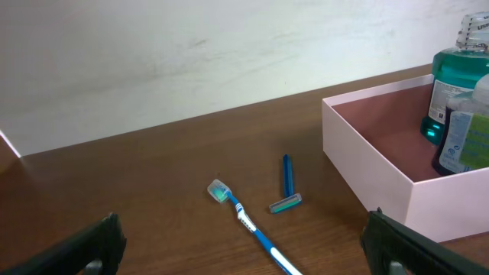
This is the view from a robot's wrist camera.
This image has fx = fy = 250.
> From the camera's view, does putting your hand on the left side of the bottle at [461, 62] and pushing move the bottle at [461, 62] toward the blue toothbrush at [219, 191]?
no
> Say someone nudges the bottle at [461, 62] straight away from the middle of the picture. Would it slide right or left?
right
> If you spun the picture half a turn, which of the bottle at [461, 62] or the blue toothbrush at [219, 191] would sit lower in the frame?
the bottle
